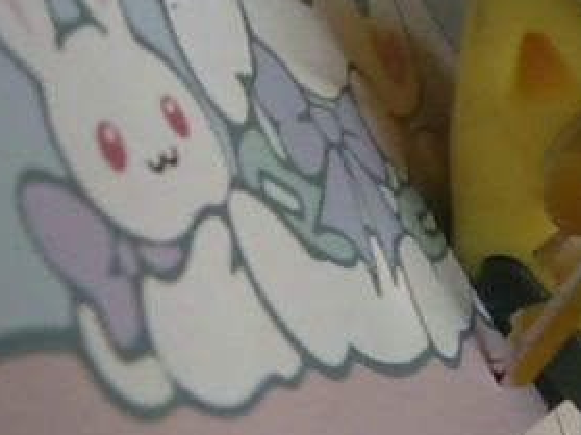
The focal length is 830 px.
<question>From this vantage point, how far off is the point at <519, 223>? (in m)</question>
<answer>roughly 0.072 metres</answer>
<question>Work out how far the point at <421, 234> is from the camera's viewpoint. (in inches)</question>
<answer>roughly 3.0 inches</answer>
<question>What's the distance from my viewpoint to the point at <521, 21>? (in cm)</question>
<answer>roughly 6.0 centimetres</answer>
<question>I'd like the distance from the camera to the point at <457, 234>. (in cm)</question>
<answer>roughly 7.8 centimetres</answer>
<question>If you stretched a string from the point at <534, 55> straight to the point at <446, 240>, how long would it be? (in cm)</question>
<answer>roughly 2.2 centimetres</answer>
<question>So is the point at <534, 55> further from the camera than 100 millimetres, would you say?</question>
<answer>no</answer>
